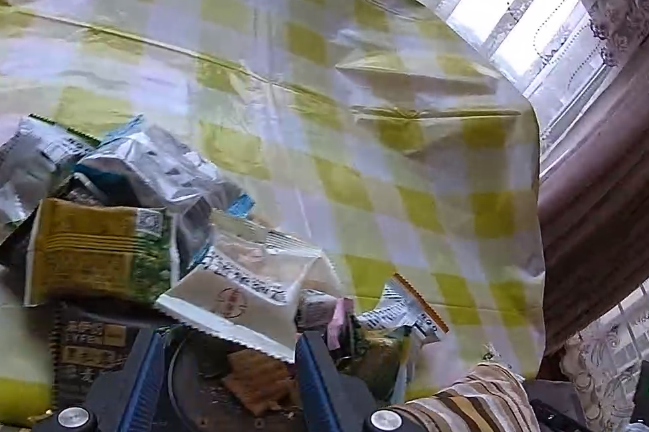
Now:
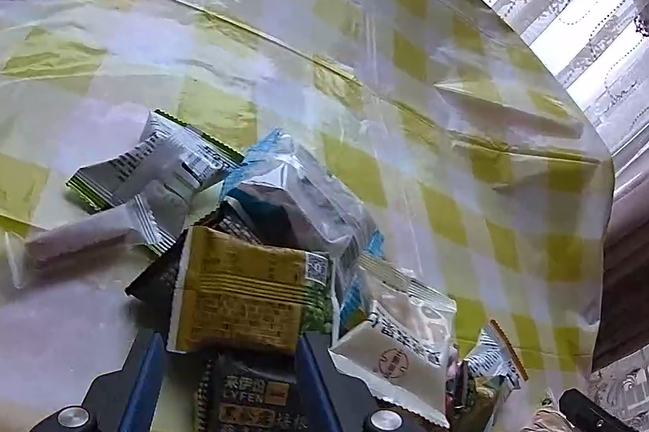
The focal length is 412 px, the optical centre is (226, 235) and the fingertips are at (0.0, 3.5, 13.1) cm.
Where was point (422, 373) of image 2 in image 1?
[263, 310]
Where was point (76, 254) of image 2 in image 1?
out of view
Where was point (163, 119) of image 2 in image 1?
[32, 120]
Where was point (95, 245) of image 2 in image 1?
out of view
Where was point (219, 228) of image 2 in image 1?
[66, 198]
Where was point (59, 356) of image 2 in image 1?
out of view
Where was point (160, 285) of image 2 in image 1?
[19, 252]
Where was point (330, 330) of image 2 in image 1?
[168, 277]
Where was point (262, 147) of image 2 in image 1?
[119, 132]
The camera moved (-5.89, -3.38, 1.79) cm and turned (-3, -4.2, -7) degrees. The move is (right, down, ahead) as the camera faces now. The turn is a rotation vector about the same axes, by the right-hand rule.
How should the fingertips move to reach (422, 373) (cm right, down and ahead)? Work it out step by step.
Match in image 1: (263, 310)
Lens distortion: too large to triangulate
Depth ≈ 15.8 cm
Right of the camera ≈ 8.5 cm
Down from the camera ≈ 6.0 cm
From the fingertips = (right, down, depth) − fingertips = (8.5, 6.0, 15.8) − (0.0, 3.5, 13.1) = (8.5, 2.5, 2.7) cm
Between the fingers? no
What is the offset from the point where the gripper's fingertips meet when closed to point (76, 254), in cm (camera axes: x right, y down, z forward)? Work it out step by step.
Match in image 1: out of view, so can't triangulate
Depth ≈ 16.6 cm
Right of the camera ≈ -6.4 cm
Down from the camera ≈ 0.8 cm
From the fingertips = (right, down, depth) − fingertips = (-6.4, 0.8, 16.6) − (0.0, 3.5, 13.1) = (-6.4, -2.7, 3.5) cm
Between the fingers? no
